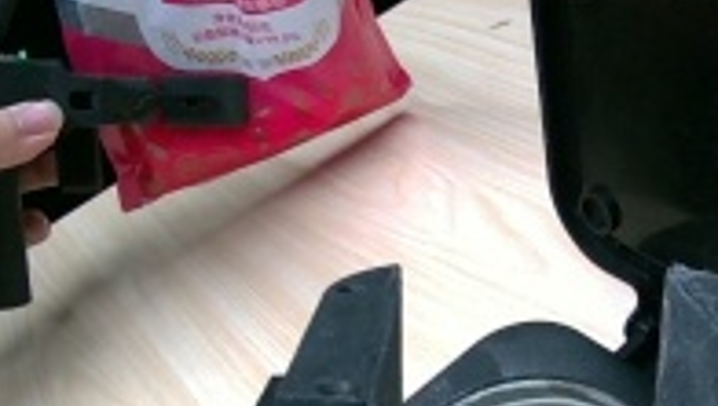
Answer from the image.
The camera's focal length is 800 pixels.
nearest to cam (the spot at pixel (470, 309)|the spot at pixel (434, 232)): The spot at pixel (470, 309).
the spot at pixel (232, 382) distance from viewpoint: 32.8 centimetres.
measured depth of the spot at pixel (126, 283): 42.2 centimetres.
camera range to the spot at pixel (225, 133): 38.2 centimetres.
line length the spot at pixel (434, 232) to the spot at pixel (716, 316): 27.1 centimetres.
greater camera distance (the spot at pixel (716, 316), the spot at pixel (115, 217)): The spot at pixel (115, 217).
